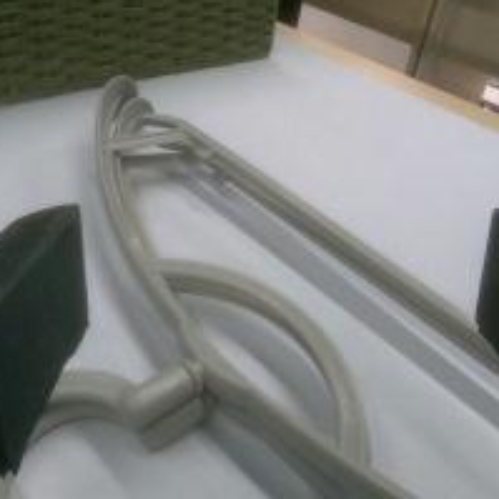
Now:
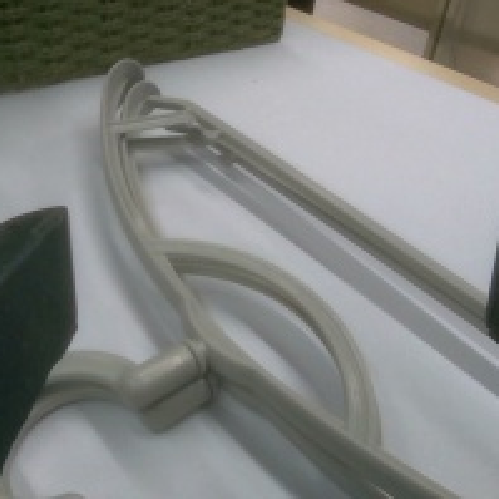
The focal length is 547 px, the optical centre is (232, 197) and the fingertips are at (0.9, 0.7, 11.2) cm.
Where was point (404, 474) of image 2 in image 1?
[393, 492]
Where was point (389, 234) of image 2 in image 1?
[379, 257]
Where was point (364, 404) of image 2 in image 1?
[355, 424]
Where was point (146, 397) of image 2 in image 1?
[144, 416]
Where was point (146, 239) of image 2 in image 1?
[142, 258]
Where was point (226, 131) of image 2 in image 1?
[219, 150]
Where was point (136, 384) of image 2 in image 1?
[135, 404]
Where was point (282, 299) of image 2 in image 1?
[275, 319]
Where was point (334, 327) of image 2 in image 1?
[326, 347]
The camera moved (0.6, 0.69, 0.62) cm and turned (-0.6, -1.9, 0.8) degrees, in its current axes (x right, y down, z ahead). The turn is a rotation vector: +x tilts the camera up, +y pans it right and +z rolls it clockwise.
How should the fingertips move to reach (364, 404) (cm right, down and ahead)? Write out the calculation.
Match in image 1: (355, 424)
Lens distortion: small
Without the rotation = (355, 424) rotated by (0.6, 1.9, -0.8) degrees = (377, 417)
Shift in x = 377 - 364 = 13 px
Pixels from centre = 377 - 232 = 145 px
Depth = (focal length * move right - pixels from centre * move ahead) / shift = (547 * 0.6 - 145 * 0.62) / 13 = (328.2 - 89.9) / 13 = 238.3 / 13 = 18.3 cm
Right of the camera = (x - centre x) * depth / focal length = (364 - 232) * 18.3 / 547 = 4.4 cm
Down from the camera = (y - centre y) * depth / focal length = (404 - 197) * 18.3 / 547 = 6.9 cm
Offset = (right, down, depth) - fingertips = (4.4, 6.9, 18.3) - (0.9, 0.7, 11.2) = (3.5, 6.2, 7.1) cm
Between the fingers? no
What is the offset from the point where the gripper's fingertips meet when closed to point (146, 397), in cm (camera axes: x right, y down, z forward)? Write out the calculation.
Match in image 1: (144, 416)
Lens distortion: small
Without the rotation = (144, 416) rotated by (0.6, 1.9, -0.8) degrees = (166, 409)
Shift in x = 166 - 146 = 20 px
Pixels from centre = 166 - 232 = -66 px
Depth = (focal length * move right - pixels from centre * move ahead) / shift = (547 * 0.6 - (-66) * 0.62) / 20 = (328.2 - (-40.92)) / 20 = 369.12 / 20 = 18.5 cm
Right of the camera = (x - centre x) * depth / focal length = (146 - 232) * 18.5 / 547 = -2.9 cm
Down from the camera = (y - centre y) * depth / focal length = (397 - 197) * 18.5 / 547 = 6.8 cm
Offset = (right, down, depth) - fingertips = (-2.9, 6.8, 18.5) - (0.9, 0.7, 11.2) = (-3.8, 6.1, 7.3) cm
Between the fingers? no
